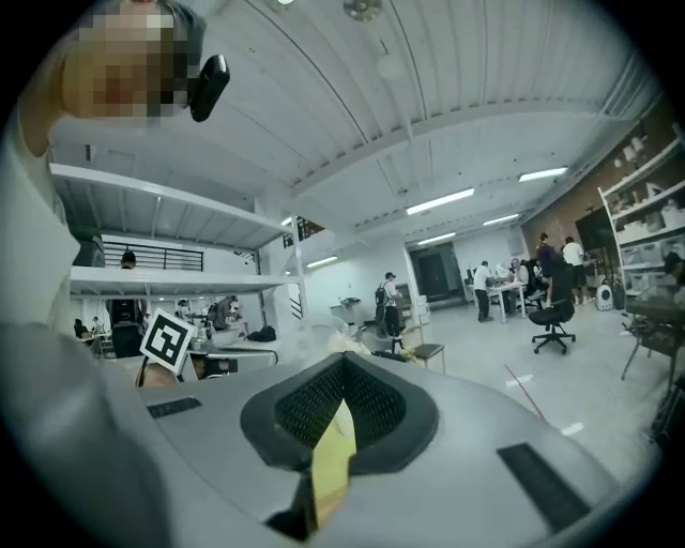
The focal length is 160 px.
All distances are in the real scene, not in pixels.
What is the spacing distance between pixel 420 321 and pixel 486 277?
85.35 inches

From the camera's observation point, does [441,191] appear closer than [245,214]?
No

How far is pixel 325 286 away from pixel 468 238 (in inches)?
204.16

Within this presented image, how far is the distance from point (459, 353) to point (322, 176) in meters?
3.316

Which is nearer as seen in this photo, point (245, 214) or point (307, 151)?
point (245, 214)

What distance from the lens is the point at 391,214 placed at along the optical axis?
3.511 m

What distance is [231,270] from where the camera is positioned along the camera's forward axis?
189.57 inches

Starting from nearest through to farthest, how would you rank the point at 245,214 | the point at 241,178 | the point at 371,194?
the point at 245,214
the point at 241,178
the point at 371,194

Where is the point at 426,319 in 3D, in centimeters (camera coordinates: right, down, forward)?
(243.0, 135.1, 434.8)

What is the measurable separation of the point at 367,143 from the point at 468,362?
318.5cm

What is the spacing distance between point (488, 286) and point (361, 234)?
10.977 feet

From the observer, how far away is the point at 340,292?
16.436 ft

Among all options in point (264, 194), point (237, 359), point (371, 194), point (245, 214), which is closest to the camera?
point (237, 359)

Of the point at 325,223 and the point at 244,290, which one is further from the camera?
the point at 325,223

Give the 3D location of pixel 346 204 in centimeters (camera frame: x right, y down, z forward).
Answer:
(5.2, -129.4, 292.0)

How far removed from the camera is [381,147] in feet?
4.975

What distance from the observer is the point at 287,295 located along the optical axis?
1639 mm

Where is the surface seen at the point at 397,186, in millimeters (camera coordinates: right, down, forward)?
(940, -1507, 2542)

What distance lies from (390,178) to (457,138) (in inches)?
44.98

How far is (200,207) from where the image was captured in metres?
0.720

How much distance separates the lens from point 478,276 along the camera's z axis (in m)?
3.219

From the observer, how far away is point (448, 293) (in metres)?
4.925

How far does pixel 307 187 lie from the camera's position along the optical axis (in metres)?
1.996
